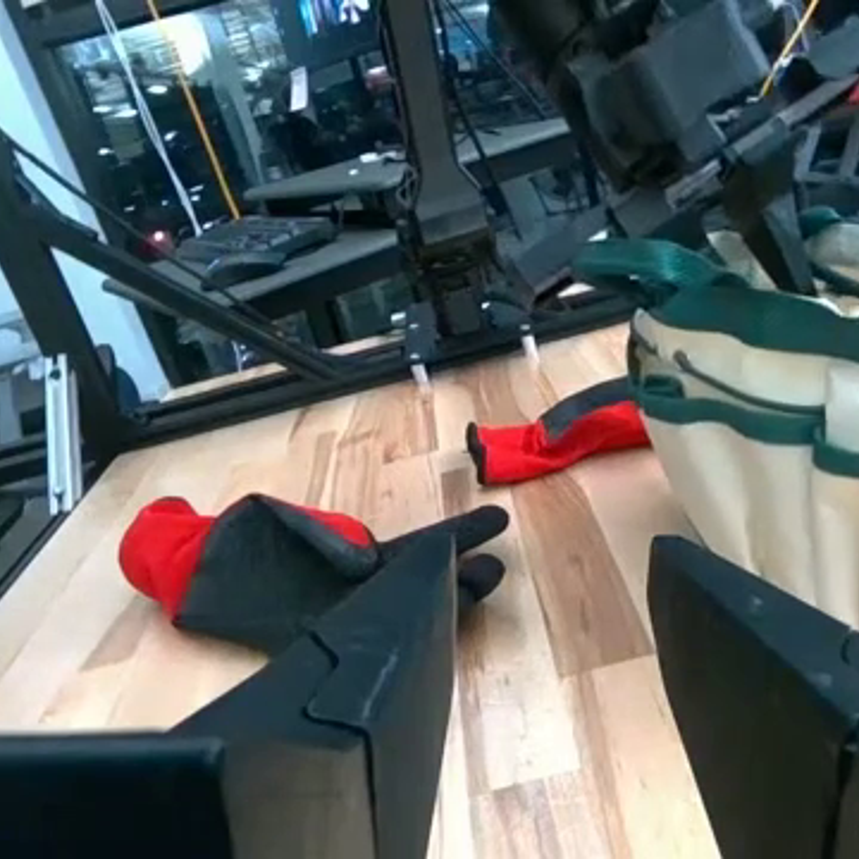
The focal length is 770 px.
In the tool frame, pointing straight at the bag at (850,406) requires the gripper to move down.
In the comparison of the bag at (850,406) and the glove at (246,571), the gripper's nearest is the bag.
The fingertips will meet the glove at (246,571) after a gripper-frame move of 0.144 m to the left, 0.166 m down and 0.275 m forward.
